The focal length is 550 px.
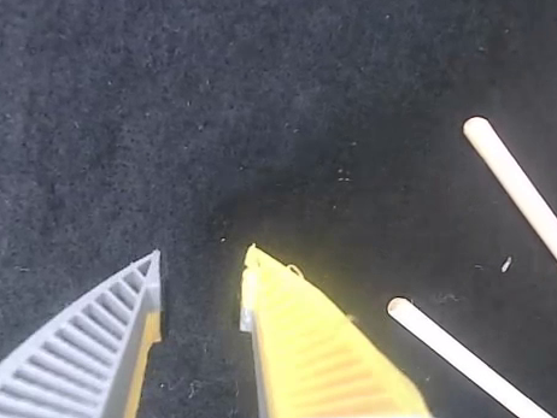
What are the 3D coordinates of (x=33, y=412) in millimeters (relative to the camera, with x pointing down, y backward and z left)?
(28, -75, 34)

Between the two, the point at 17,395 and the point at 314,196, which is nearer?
the point at 17,395

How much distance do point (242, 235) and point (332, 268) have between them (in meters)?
0.02

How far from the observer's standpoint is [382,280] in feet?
0.47

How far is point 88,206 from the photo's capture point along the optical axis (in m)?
0.13

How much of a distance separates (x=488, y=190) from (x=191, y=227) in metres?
0.07

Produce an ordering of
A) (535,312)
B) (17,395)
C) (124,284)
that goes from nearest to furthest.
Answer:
1. (17,395)
2. (124,284)
3. (535,312)

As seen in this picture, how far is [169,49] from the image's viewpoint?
0.12 m

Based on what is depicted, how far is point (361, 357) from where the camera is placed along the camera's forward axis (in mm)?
98

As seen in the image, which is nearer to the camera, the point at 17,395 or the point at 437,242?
the point at 17,395

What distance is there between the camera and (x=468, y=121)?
0.442 feet

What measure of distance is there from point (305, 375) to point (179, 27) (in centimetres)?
7.9

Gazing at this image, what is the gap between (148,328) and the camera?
4.12 inches

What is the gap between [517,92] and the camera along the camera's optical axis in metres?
0.13

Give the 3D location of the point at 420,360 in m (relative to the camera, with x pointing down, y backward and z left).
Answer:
(0.040, -0.150, -0.037)

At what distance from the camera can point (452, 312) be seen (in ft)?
0.48

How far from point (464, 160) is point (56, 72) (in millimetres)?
99

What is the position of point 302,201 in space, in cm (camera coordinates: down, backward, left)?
(-0.2, -13.5, -0.6)

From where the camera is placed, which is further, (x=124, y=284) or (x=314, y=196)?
(x=314, y=196)

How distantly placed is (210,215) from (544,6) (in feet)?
0.30

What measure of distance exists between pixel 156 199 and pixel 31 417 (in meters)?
0.07

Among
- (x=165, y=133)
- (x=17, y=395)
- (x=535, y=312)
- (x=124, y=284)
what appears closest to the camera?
(x=17, y=395)

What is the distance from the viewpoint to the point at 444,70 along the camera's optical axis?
0.13 meters
